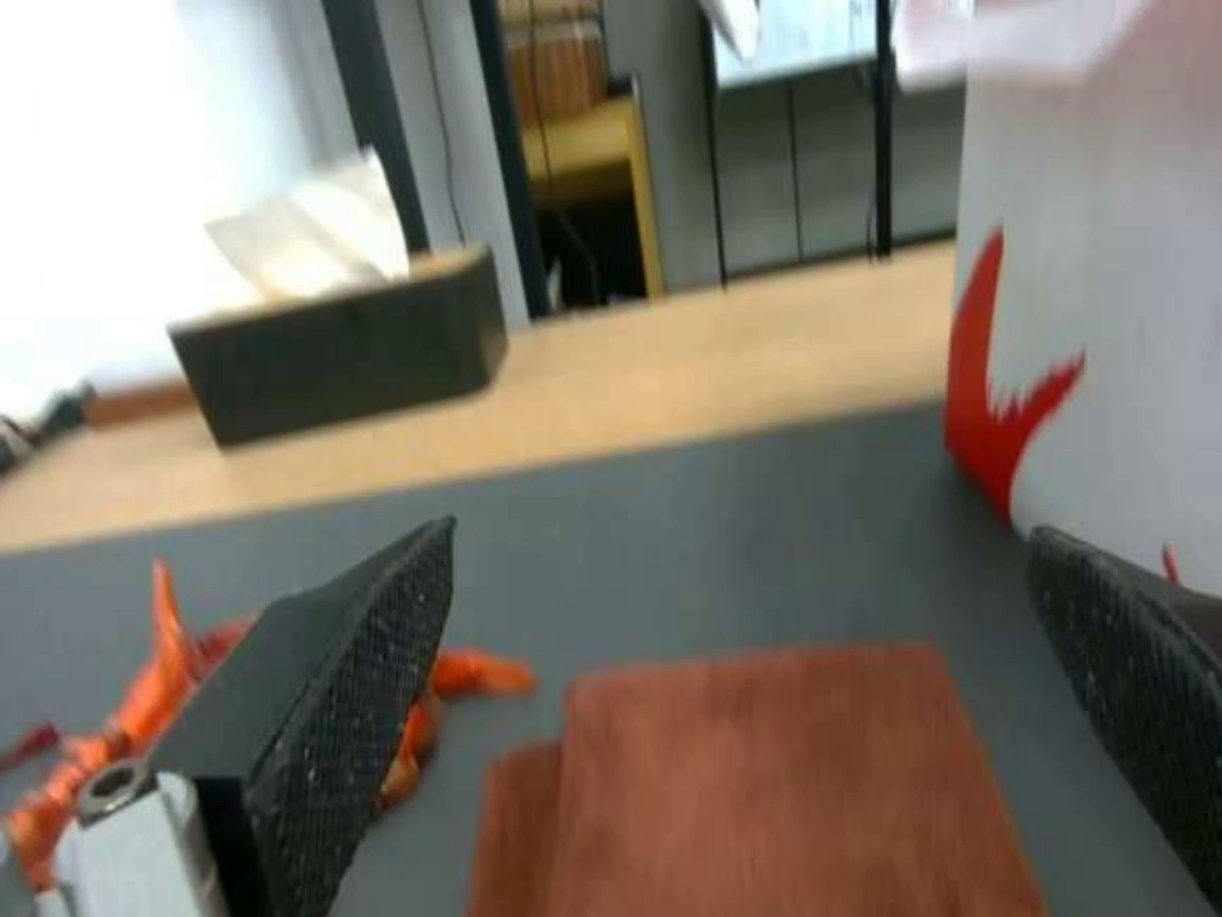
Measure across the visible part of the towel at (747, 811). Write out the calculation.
Physical size ≈ 15.8 cm
Edge pixels: (483, 814), (1008, 810)
Size in the image = √((1008 - 483)² + (814 - 810)²) = 525 px
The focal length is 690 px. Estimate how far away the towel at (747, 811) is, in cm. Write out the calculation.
Distance = focal length × physical size / size in the image = 690 × 15.8 / 525 = 20.8 cm
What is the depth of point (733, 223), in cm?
261.0
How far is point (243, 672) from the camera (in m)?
0.080
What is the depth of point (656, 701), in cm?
23.8
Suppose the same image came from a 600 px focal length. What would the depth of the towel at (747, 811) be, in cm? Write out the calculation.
Distance = focal length × physical size / size in the image = 600 × 15.8 / 525 = 18.1 cm
